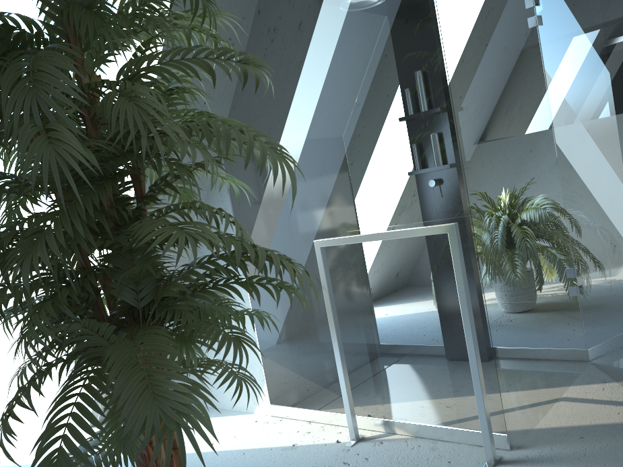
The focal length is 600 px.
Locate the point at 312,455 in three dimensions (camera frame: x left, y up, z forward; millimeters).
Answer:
(-5, -909, 2425)

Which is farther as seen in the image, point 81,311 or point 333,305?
point 333,305

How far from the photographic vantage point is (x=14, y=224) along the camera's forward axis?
1.47m

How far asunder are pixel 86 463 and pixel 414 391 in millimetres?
1514

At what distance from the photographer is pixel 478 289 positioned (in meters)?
2.15

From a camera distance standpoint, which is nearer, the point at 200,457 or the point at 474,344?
the point at 200,457

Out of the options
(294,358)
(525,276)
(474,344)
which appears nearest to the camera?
(474,344)

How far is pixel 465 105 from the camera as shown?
10.2ft

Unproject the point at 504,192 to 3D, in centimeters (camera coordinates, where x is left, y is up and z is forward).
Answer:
(-99, 21, 307)

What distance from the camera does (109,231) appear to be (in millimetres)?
1298

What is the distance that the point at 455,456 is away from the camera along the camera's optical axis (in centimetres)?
220

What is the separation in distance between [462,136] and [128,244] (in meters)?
2.20

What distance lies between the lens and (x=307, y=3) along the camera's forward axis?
2423 mm

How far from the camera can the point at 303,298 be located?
1.39 meters

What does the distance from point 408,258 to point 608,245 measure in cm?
84

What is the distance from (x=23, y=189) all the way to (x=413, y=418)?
5.77 feet

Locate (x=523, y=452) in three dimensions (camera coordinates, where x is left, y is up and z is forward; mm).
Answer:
(-761, -786, 2138)

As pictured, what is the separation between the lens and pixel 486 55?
3.01 metres

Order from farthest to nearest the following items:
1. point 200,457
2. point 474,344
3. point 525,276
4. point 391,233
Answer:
point 525,276 > point 391,233 > point 474,344 > point 200,457

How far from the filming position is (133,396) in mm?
1047

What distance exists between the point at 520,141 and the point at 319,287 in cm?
126

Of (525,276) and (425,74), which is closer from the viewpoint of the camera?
(425,74)

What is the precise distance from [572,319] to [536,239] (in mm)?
432
